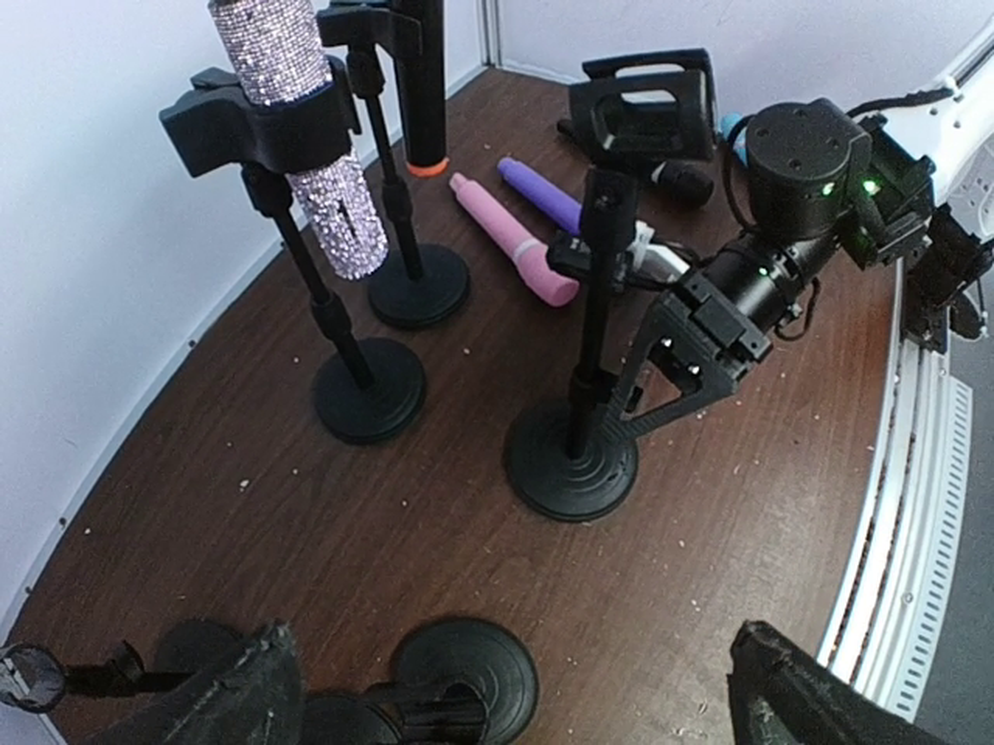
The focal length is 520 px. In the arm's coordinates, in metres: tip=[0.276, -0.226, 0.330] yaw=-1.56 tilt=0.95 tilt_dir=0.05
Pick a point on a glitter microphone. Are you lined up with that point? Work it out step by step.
Glitter microphone: at (271, 38)
Spot straight below the gripper: (541, 663)
Offset right in the image ≈ -0.094 m
Offset up in the image ≈ 0.199 m
Image right, in the arm's axes = (cos(yaw), sin(yaw)) = (cos(-1.56), sin(-1.56)) = (0.011, -1.000)
Image up, in the arm's axes = (-sin(yaw), cos(yaw)) = (1.000, 0.011)
Move = offset right × image right + offset up × image up = -0.094 × (0.011, -1.000) + 0.199 × (1.000, 0.011) = (0.198, 0.096) m
New position = tip + move = (0.276, -0.226) + (0.198, 0.096) = (0.474, -0.130) m
Length of the move = √(0.198² + 0.096²) = 0.220 m
Lined up (within 0.02 m)? 0.220 ≥ 0.02, so no
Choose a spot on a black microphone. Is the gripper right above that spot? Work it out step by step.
Black microphone: at (420, 73)
Spot straight below the gripper: (541, 663)
Offset right in the image ≈ -0.066 m
Offset up in the image ≈ 0.330 m
Image right, in the arm's axes = (cos(yaw), sin(yaw)) = (cos(-1.56), sin(-1.56)) = (0.011, -1.000)
Image up, in the arm's axes = (-sin(yaw), cos(yaw)) = (1.000, 0.011)
Move = offset right × image right + offset up × image up = -0.066 × (0.011, -1.000) + 0.330 × (1.000, 0.011) = (0.329, 0.070) m
New position = tip + move = (0.276, -0.226) + (0.329, 0.070) = (0.605, -0.156) m
Length of the move = √(0.329² + 0.070²) = 0.336 m
Lined up (within 0.02 m)? 0.336 ≥ 0.02, so no
